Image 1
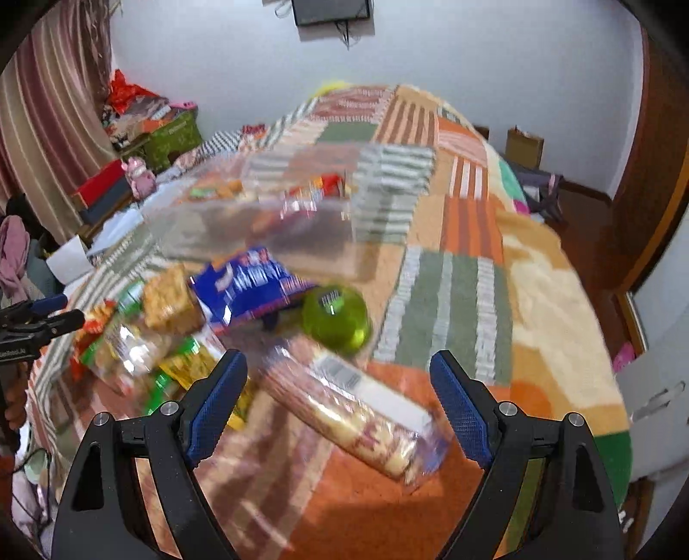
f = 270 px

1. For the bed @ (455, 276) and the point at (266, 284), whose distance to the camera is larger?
The bed @ (455, 276) lies farther out.
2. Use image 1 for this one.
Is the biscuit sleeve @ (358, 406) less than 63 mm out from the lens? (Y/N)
N
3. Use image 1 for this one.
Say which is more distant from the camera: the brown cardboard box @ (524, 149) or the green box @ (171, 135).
The green box sits farther back.
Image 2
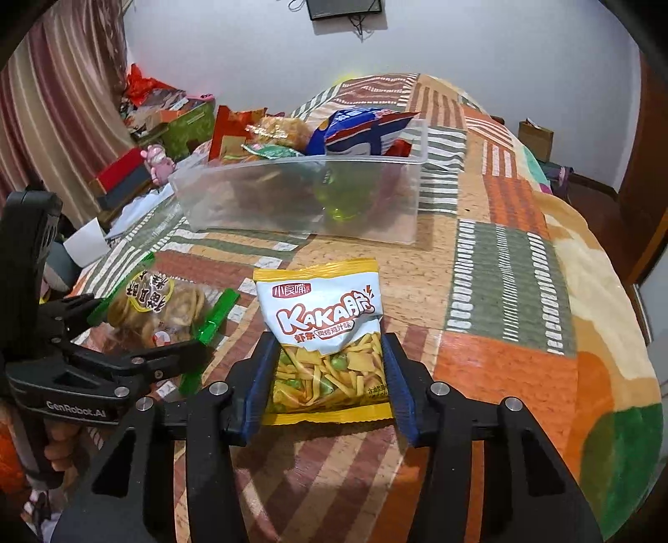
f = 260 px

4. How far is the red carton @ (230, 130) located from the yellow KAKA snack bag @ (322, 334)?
About 265 mm.
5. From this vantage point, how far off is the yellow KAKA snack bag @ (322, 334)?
It's 111 mm away.
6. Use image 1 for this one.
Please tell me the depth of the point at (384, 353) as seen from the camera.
Estimated at 175 mm.
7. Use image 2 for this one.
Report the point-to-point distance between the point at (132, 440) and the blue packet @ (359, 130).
approx 221 mm
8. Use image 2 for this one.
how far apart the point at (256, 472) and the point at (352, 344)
Straight line: 78 mm.
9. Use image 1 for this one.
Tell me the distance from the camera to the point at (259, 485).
The point at (259, 485) sits about 116 mm away.
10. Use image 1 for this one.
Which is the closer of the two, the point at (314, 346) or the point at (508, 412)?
The point at (508, 412) is the nearer one.
